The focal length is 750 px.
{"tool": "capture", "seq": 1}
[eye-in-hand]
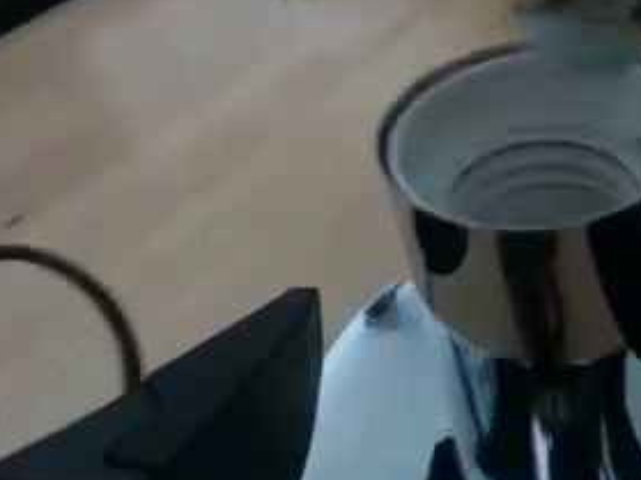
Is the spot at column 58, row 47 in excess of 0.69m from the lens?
Nope.
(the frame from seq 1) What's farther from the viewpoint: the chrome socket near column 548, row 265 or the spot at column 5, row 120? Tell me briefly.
The spot at column 5, row 120 is more distant.
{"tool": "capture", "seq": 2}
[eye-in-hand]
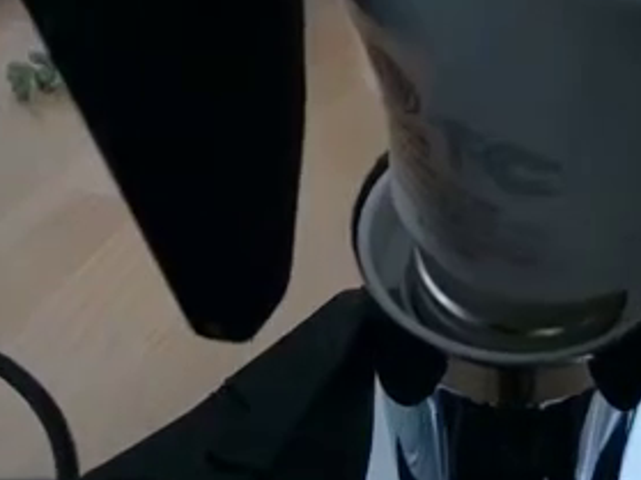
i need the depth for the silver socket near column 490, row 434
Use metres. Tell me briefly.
About 0.10m.
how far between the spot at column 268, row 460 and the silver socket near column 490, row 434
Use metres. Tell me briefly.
Looks like 0.04m.
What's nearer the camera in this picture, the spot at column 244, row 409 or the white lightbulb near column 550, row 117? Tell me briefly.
I'd say the white lightbulb near column 550, row 117.
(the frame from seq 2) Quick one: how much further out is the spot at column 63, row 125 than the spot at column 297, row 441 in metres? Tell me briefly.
That's about 0.26m.
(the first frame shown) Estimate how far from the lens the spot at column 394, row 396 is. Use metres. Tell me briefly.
Somewhere near 0.14m.
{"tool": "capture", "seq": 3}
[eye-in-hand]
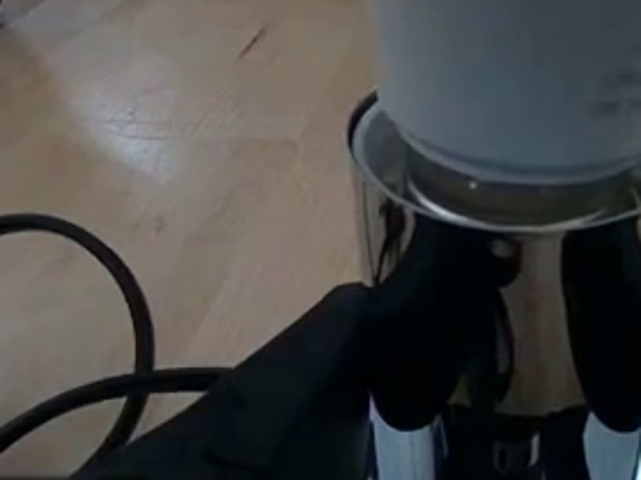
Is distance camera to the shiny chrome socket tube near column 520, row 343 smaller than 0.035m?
Nope.
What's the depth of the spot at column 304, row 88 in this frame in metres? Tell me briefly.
Close to 0.27m.
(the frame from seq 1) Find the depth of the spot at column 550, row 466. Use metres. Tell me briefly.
About 0.11m from the camera.
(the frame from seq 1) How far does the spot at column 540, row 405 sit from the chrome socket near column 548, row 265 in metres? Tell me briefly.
Estimated: 0.03m.
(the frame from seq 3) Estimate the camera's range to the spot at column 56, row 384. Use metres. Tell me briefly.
The spot at column 56, row 384 sits about 0.17m away.
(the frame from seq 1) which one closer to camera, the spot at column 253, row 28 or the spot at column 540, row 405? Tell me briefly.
The spot at column 540, row 405 is nearer.
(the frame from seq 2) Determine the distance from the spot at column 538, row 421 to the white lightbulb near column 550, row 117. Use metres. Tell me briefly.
Around 0.06m, point to point.
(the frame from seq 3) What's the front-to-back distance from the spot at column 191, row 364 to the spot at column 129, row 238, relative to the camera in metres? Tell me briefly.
Looks like 0.04m.
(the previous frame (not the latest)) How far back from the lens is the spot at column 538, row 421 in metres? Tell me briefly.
I'd estimate 0.09m.
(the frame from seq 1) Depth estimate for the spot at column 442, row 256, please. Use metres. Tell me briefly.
Maybe 0.09m.
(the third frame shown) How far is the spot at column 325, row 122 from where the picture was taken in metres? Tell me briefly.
0.25m from the camera.
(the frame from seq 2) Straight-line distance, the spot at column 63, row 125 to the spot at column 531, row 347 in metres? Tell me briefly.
I'd say 0.28m.
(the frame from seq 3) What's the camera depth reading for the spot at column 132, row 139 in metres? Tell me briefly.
Roughly 0.26m from the viewpoint.
